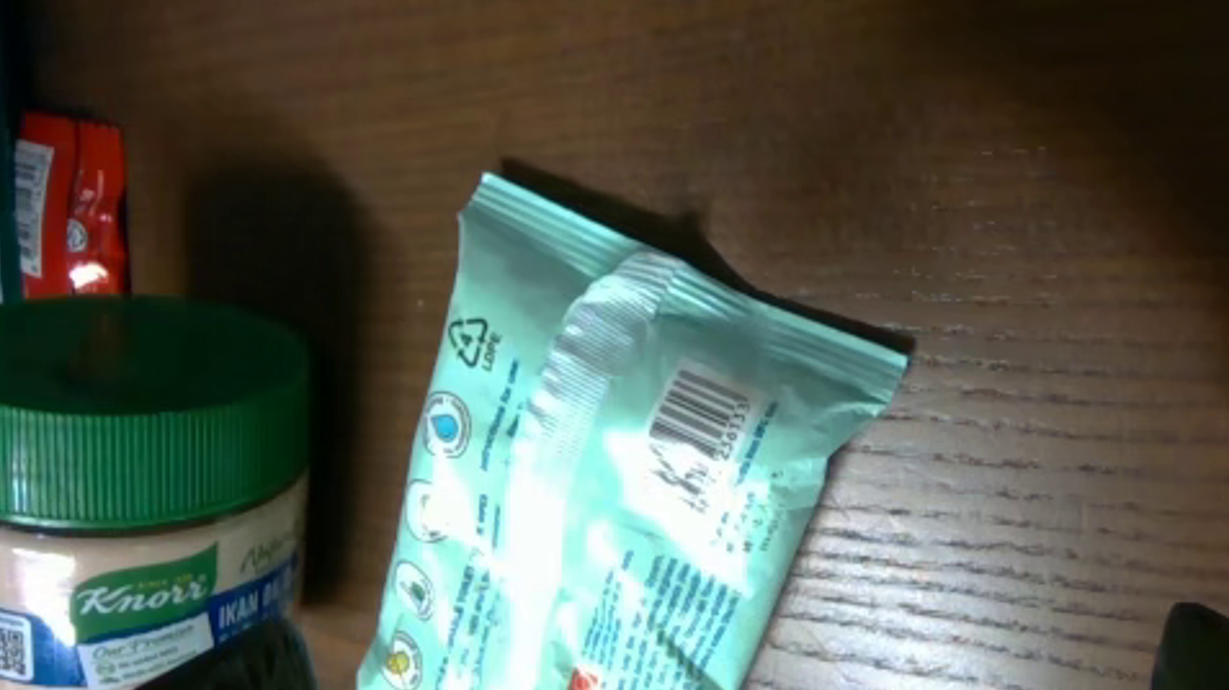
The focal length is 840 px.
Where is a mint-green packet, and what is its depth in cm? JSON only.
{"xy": [642, 410], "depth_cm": 14.2}
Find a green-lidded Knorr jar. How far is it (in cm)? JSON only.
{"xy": [112, 410], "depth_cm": 14.5}
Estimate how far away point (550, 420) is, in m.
0.148
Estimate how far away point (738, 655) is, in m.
0.154
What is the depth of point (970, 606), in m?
0.149
